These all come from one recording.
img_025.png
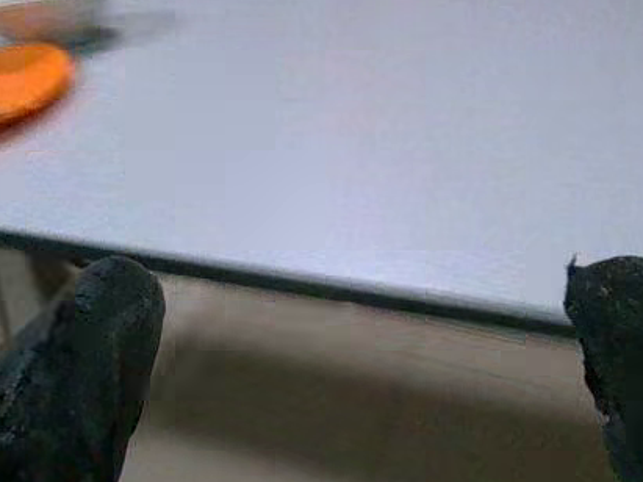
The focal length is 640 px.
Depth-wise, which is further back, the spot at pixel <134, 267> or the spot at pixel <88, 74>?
The spot at pixel <88, 74>.
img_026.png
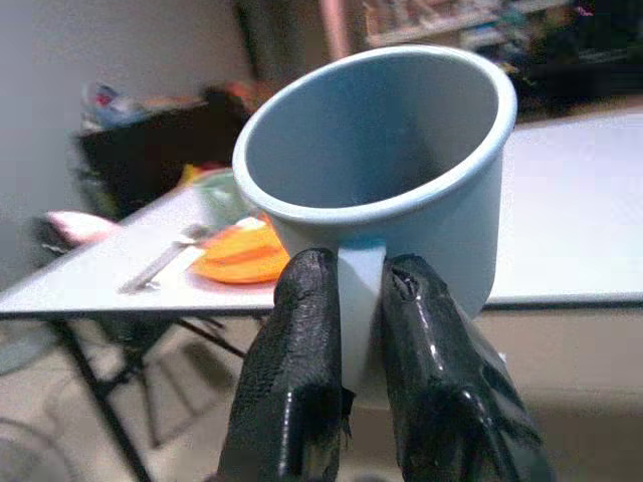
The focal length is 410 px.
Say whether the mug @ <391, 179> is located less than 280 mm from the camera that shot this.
Yes.
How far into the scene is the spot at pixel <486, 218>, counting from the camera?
105 mm.
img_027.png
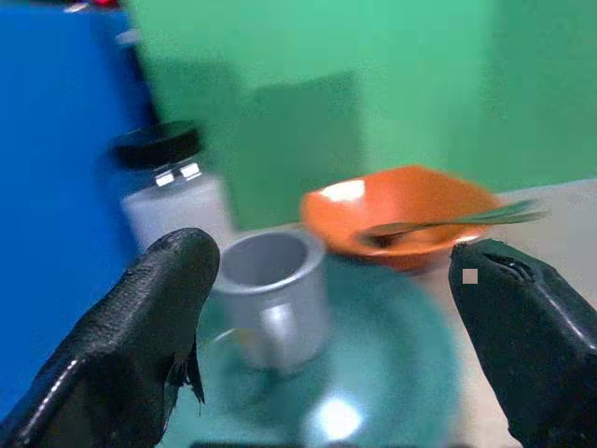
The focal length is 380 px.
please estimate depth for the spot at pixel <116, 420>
62 mm.
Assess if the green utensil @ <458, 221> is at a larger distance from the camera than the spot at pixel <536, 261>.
Yes.
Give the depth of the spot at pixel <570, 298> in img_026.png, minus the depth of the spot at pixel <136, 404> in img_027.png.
310 mm.
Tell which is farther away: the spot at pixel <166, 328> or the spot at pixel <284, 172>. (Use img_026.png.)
The spot at pixel <166, 328>.
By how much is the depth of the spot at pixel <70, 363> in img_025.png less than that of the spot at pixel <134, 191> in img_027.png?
327 mm.
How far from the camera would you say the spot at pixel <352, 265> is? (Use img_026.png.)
88 mm.
